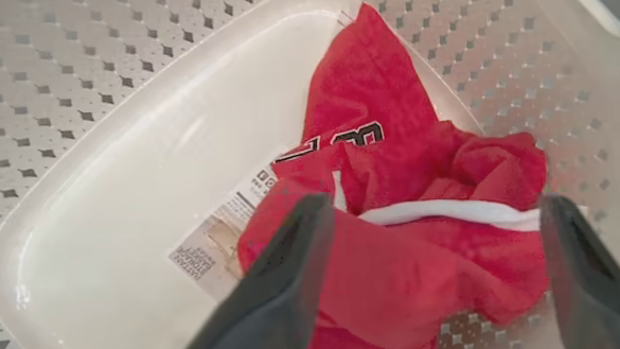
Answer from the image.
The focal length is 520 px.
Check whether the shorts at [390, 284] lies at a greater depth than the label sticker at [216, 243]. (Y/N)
N.
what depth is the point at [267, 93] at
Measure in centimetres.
30.7cm.
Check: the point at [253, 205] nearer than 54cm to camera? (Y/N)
Y.
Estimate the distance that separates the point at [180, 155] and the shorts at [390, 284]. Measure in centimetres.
15.8cm.
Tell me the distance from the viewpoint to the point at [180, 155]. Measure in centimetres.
30.2cm.
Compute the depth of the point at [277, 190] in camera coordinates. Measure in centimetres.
27.4cm.
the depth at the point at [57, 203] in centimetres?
27.7cm.
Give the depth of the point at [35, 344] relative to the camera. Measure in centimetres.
26.8cm.
